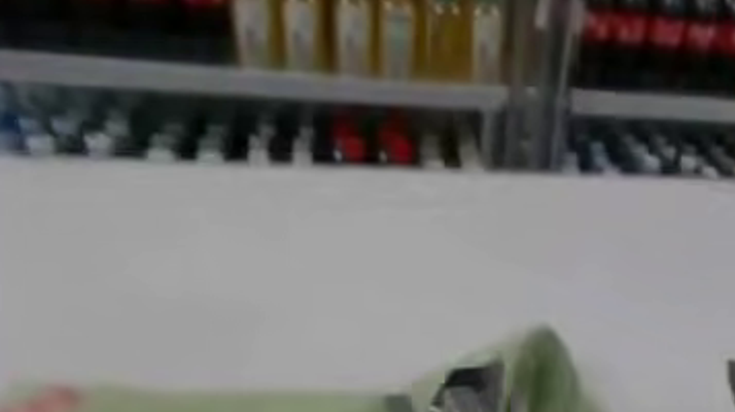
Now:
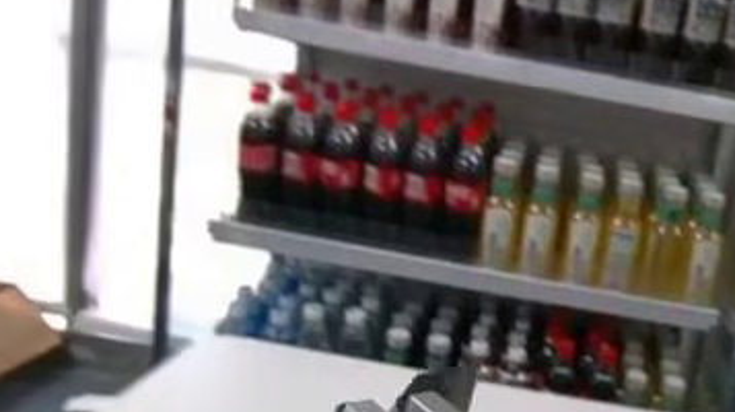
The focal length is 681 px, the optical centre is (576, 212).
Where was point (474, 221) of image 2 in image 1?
[222, 15]
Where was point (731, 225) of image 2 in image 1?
out of view
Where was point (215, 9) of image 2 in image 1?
out of view
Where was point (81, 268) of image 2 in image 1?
out of view
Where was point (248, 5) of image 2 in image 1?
out of view
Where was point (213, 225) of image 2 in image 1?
out of view
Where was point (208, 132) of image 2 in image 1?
out of view
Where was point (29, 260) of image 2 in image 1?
out of view
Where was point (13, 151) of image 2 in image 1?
out of view
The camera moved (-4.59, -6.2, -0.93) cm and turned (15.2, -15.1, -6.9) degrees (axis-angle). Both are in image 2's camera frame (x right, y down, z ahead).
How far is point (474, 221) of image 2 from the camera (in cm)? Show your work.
Same point in image 1: (222, 15)
Lens distortion: small
Without the rotation = (222, 15) rotated by (-15.2, 15.1, 6.9) degrees = (449, 185)
Disparity in y = 185 - 221 = -36 px
Pixels from centre = 185 - 212 = -27 px
Depth = (focal length * move down - pixels from centre * move ahead) / disparity = (681 * (-6.2) - (-27) * (-0.93)) / (-36) = (-4222.2 - 25.11) / (-36) = -4247.31 / (-36) = 118.0 cm
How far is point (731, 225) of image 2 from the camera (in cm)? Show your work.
Same point in image 1: out of view, so can't triangulate
Depth by eye: about 116.8 cm
